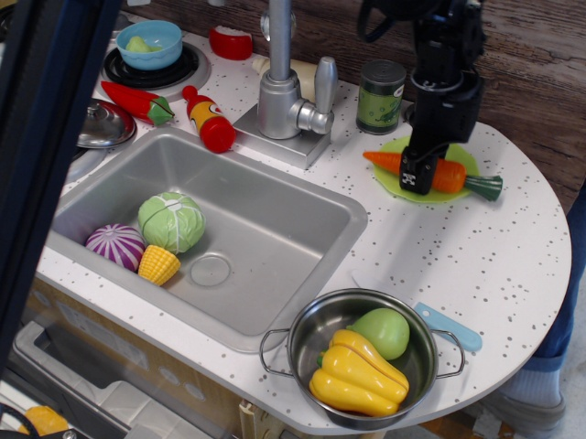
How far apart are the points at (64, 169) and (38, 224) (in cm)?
1.9
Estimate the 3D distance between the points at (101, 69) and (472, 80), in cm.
34.3
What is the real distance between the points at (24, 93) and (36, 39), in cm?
1.5
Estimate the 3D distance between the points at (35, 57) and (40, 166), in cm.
3.1
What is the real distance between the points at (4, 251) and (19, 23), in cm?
6.5
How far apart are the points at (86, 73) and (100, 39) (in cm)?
1.0
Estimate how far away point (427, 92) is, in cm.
44.0
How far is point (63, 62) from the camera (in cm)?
15.1
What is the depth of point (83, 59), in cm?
15.5
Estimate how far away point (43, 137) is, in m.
0.16
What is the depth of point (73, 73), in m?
0.15
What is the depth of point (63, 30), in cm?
14.6
